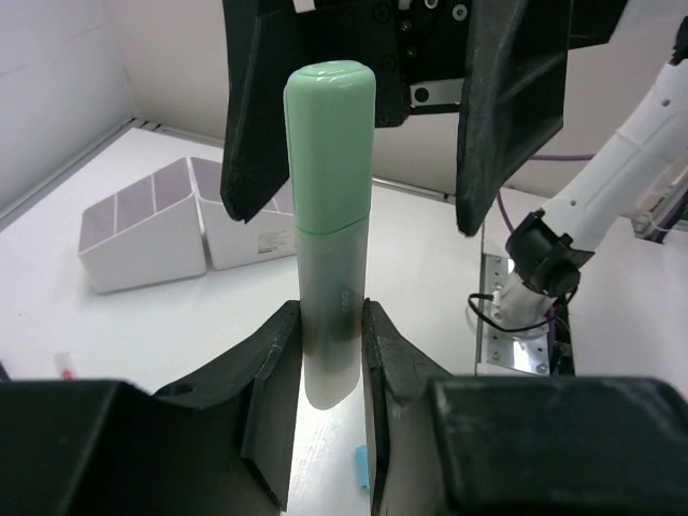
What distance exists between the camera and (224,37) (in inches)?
29.04

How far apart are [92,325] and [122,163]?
1.136ft

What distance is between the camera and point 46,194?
26.35 inches

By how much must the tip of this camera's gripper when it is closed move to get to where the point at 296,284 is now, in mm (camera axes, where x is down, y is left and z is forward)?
(13, 66, 445)

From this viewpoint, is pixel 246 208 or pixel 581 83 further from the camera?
pixel 581 83

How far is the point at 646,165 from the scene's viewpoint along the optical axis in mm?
392

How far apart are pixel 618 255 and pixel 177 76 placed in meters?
0.875

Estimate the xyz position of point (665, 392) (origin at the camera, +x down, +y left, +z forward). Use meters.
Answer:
(0.010, -0.026, 0.033)

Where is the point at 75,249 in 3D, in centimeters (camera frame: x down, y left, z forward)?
(-1.9, 38.7, 59.3)

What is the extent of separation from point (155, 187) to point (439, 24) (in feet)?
1.523

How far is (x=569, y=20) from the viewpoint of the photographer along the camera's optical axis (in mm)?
129

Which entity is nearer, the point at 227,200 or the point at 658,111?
the point at 227,200

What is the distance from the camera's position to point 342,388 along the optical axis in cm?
14.9

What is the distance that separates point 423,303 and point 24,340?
1.643 ft

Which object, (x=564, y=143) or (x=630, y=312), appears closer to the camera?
(x=630, y=312)

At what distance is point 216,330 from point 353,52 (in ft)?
1.419

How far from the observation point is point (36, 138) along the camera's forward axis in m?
0.691

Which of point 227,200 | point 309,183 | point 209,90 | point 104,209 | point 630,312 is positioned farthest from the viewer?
point 209,90

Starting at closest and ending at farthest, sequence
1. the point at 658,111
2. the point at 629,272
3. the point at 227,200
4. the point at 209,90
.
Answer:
1. the point at 227,200
2. the point at 658,111
3. the point at 629,272
4. the point at 209,90

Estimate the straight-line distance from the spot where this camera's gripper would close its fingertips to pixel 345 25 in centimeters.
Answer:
11.1

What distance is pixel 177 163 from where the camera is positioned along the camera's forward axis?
1.795 feet

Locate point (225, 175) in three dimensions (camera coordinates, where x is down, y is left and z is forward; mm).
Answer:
(-28, 39, 133)

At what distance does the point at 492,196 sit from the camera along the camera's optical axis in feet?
0.359

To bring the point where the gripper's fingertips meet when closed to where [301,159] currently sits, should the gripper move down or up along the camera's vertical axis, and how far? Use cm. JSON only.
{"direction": "up", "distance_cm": 4.1}

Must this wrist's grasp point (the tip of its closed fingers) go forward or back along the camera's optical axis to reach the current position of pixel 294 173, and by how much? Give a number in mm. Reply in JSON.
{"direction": "back", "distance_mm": 44}

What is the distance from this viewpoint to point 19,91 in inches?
25.50

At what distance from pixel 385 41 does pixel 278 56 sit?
4.3 cm
